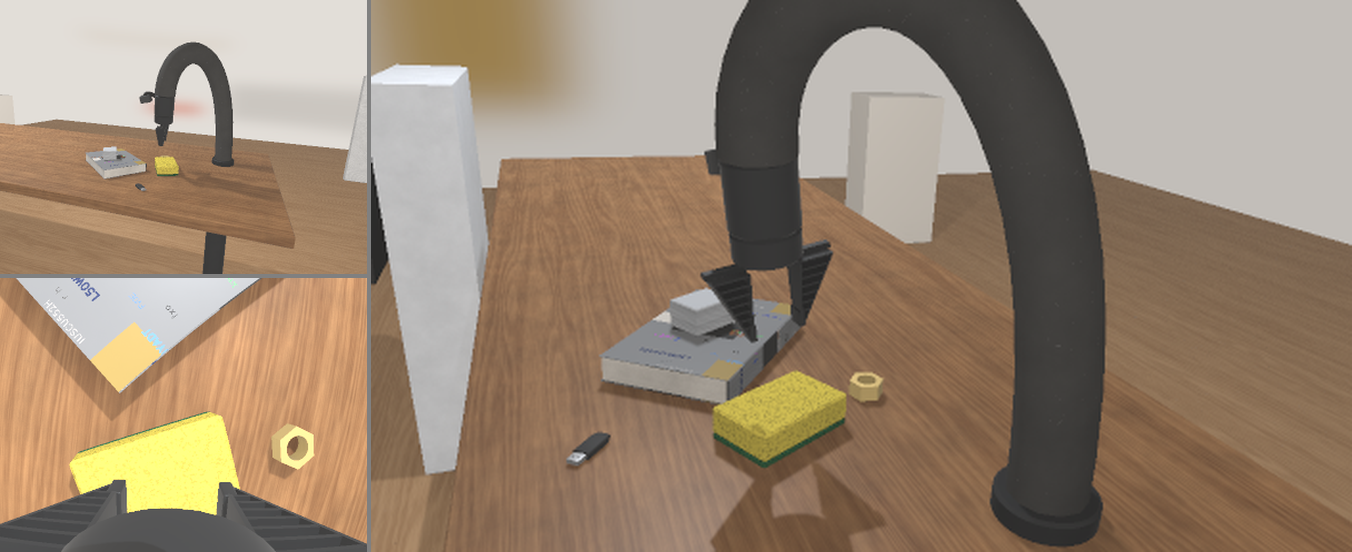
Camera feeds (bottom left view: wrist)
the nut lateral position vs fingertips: Right: 11 centimetres.
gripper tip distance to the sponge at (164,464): 7 centimetres.
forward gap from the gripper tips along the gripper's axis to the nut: 11 centimetres.
